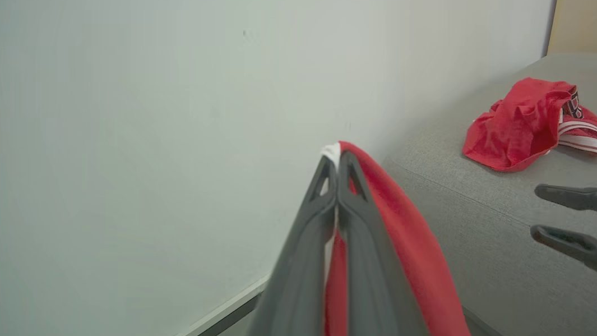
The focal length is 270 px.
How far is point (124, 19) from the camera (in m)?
0.343
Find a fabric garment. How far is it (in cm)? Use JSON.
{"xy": [538, 119], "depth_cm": 40.1}
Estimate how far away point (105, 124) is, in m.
0.365
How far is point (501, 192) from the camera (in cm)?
42.0
